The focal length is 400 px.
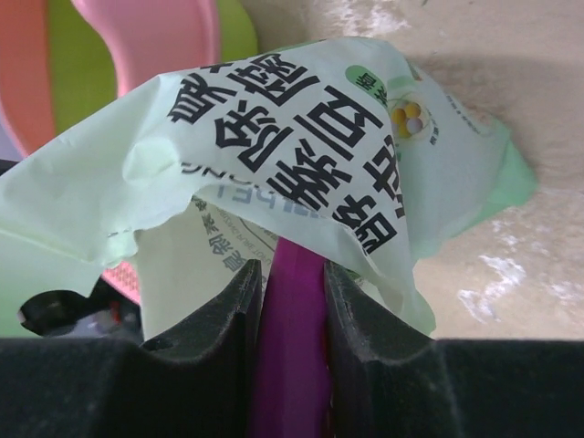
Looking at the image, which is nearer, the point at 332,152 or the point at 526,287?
the point at 332,152

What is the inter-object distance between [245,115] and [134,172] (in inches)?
1.89

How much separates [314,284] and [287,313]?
15mm

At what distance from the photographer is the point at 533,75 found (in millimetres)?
259

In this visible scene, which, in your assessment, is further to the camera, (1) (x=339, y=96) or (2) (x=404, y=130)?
(2) (x=404, y=130)

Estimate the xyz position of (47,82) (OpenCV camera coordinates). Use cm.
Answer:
(-28.1, -15.7, 45.7)

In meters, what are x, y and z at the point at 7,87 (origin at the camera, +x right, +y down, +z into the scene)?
(-0.300, -0.139, 0.419)

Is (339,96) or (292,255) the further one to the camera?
(339,96)

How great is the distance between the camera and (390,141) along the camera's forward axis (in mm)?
163

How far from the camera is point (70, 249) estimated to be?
5.97 inches

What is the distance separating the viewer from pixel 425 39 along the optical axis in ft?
0.954

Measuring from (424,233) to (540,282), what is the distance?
6.27 inches

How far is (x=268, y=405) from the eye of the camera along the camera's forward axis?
3.58 inches

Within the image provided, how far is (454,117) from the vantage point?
0.211 metres

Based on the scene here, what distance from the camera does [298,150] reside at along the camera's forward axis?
14.7 centimetres

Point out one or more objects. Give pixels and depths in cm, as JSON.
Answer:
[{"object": "magenta scoop handle", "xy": [295, 347], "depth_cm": 10.3}]

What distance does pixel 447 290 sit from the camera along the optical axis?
0.328 metres

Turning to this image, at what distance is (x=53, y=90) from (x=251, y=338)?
0.488 meters
